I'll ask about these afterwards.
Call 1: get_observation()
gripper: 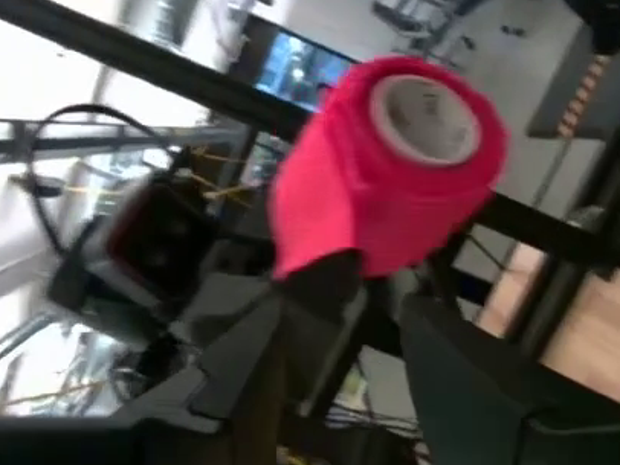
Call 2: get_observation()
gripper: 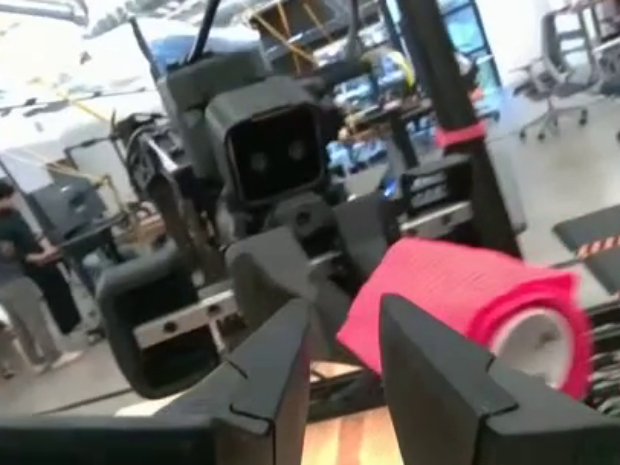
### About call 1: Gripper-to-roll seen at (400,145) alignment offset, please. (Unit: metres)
Right 0.013 m, up 0.034 m.

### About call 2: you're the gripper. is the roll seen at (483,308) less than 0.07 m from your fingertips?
Yes.

